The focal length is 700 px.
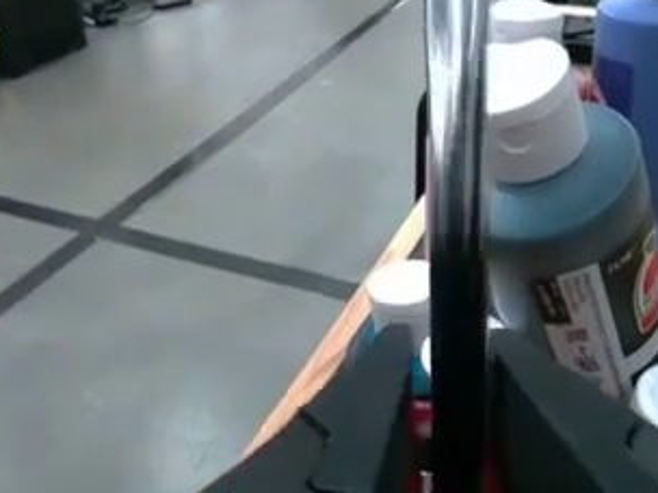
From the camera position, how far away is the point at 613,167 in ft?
0.525

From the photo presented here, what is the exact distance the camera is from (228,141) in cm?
254.7

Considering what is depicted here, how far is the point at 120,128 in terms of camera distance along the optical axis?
269.5 cm

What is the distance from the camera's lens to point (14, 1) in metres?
3.119

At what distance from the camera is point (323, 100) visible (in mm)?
2788

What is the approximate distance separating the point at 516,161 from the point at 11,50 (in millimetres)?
3441

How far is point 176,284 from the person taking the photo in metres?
1.861

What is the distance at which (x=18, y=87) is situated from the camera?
122.60 inches

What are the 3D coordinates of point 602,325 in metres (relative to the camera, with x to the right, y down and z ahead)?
(0.072, 0.021, 0.179)

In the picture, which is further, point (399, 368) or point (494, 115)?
point (494, 115)

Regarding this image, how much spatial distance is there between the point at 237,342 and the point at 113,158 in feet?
3.665

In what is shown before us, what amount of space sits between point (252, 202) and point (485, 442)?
2113 millimetres

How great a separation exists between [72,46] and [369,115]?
1640mm

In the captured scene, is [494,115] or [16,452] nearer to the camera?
[494,115]

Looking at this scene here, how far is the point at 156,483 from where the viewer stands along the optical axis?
1.348 meters

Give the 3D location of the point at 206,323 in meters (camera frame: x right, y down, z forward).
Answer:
(-0.290, 0.185, 1.725)

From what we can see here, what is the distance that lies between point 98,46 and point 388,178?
194.1 centimetres

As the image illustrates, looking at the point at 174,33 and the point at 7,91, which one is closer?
the point at 7,91

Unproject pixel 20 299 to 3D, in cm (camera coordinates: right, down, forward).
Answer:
(-77.9, 13.5, 186.1)

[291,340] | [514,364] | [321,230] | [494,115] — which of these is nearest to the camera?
[514,364]

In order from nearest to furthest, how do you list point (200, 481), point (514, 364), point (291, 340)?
1. point (514, 364)
2. point (200, 481)
3. point (291, 340)

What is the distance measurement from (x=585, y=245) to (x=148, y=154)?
2.463m

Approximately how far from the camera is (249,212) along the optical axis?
6.970 feet
